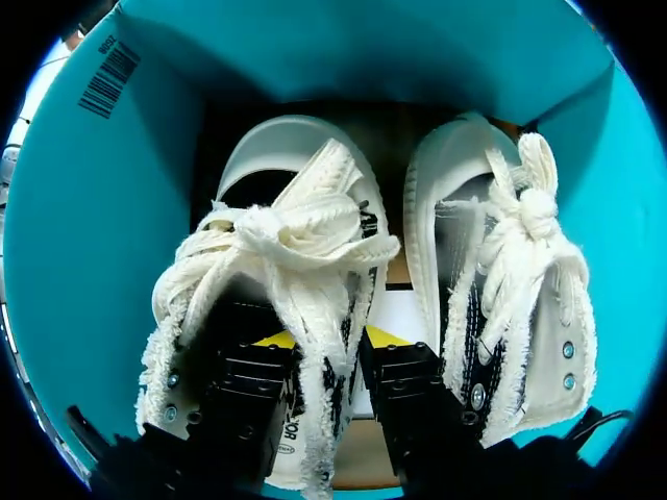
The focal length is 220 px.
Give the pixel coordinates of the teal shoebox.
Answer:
[344,53]

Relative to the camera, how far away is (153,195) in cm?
8.0

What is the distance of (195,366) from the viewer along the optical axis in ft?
0.207

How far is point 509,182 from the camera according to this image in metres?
0.072

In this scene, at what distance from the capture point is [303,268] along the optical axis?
67mm

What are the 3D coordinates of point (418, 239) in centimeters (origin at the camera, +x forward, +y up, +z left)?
(11.1, 0.5, -4.4)

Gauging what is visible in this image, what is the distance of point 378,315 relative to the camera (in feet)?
0.473

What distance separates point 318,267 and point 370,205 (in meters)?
0.039

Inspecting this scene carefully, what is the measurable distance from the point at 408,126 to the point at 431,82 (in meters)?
0.040

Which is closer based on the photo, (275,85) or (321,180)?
(321,180)

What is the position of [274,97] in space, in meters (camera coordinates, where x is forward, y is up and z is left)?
(0.127, 0.108, 0.044)

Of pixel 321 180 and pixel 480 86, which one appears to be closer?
pixel 321 180

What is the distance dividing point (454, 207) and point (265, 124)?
3.96 inches

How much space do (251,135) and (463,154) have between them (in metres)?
0.106

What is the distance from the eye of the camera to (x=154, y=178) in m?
0.079

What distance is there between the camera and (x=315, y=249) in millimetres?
68

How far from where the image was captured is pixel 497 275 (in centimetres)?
6.5

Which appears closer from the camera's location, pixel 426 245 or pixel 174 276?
pixel 174 276
